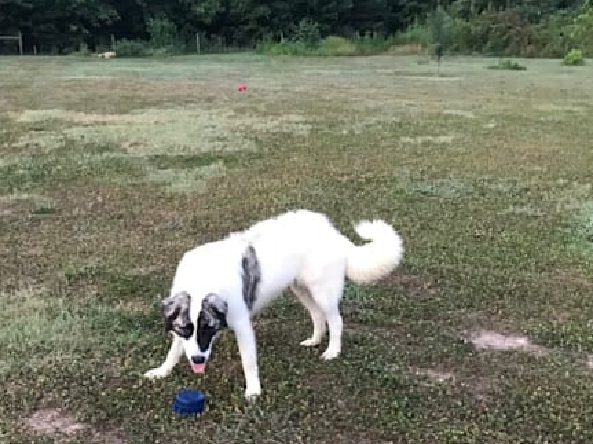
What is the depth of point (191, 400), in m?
3.371
